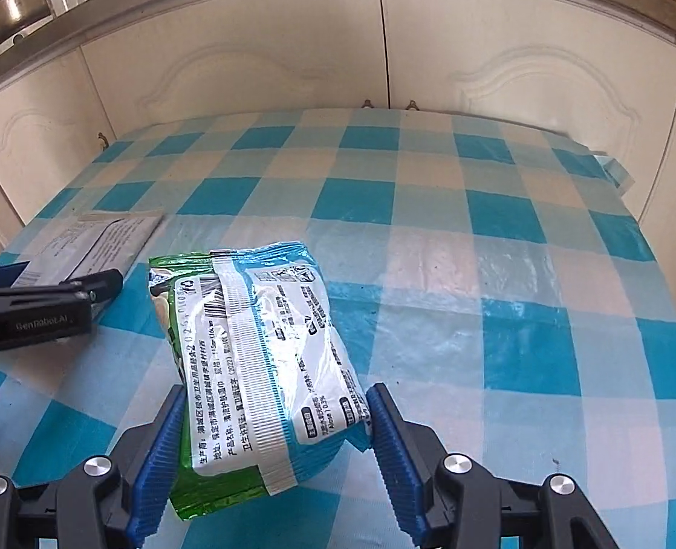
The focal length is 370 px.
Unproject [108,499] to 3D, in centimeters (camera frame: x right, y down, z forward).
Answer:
(-4.6, 4.7, 5.6)

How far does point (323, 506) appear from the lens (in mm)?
125

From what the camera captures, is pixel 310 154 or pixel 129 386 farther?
pixel 310 154

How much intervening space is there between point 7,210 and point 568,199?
3.291 ft

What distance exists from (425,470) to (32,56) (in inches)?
25.57

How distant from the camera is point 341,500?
127 millimetres

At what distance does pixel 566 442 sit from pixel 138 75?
22.27 inches

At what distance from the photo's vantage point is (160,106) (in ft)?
1.415

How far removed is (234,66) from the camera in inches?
15.26

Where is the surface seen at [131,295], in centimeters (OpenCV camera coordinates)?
(-13.2, 1.2, 21.3)

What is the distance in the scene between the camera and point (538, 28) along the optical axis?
29.7cm

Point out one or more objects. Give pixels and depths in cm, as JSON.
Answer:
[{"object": "checked tablecloth", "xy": [491, 272], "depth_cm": 21.2}]

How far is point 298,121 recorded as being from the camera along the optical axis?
15.34 inches

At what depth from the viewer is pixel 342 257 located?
22.6 cm

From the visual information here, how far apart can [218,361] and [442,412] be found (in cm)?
9.9

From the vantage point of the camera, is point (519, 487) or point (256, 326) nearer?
point (519, 487)

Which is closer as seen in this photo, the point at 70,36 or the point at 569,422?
the point at 569,422

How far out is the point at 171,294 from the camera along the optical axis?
0.438 feet
